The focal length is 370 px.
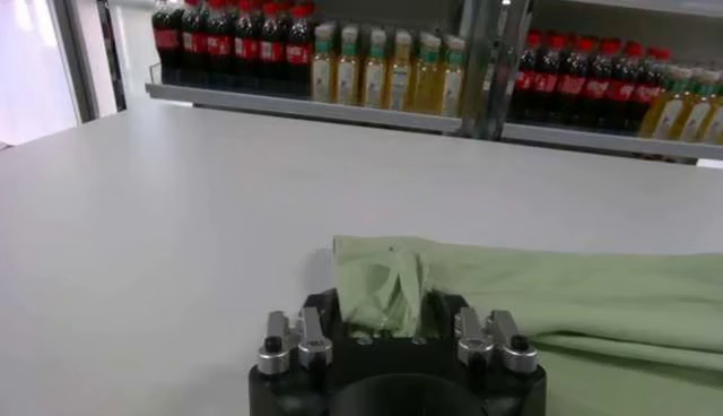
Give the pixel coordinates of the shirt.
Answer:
(565,306)

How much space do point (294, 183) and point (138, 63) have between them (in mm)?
1690

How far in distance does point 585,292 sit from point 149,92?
1161 mm

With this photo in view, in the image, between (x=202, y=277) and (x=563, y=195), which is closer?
(x=202, y=277)

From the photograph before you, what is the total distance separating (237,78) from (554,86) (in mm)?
881

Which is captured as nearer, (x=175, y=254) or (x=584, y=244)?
(x=175, y=254)

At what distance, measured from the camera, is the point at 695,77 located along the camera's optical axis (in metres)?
1.02

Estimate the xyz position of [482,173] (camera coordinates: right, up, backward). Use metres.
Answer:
(0.155, 0.052, -0.477)

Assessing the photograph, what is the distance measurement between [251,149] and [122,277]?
10.02 inches

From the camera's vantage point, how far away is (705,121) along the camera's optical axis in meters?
1.04

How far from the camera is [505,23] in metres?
0.85

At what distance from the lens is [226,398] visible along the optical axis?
0.580 feet

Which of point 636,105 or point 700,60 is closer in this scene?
point 636,105

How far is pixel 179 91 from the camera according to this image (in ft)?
3.40

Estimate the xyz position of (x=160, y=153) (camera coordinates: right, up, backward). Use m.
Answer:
(-0.228, 0.069, -0.421)

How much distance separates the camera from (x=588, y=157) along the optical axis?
1.915 feet

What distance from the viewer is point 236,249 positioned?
28.1cm

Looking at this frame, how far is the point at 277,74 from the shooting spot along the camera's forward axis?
3.377 feet
